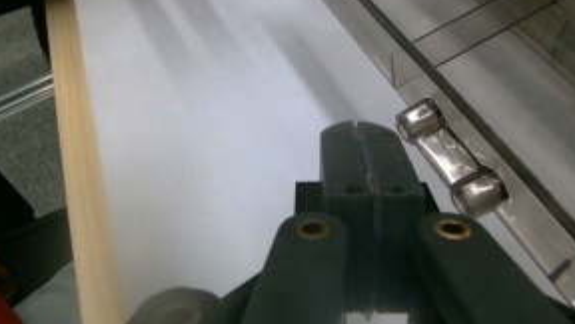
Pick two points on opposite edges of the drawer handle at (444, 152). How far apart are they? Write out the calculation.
Actual span: about 3.2 cm
Edge pixels: (406, 110), (493, 208)
Span in pixels = sqrt((493 - 406)^2 + (208 - 110)^2) = 131 px
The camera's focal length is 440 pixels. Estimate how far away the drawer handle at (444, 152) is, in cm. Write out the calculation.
Distance from the camera = focal length * actual span / span in pixels = 440 * 3.2 / 131 = 10.7 cm
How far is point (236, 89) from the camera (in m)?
0.199
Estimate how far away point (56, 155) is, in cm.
112.7
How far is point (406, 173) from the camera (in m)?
0.083
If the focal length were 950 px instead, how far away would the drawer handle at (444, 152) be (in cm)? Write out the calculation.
Distance from the camera = focal length * actual span / span in pixels = 950 * 3.2 / 131 = 23.2 cm
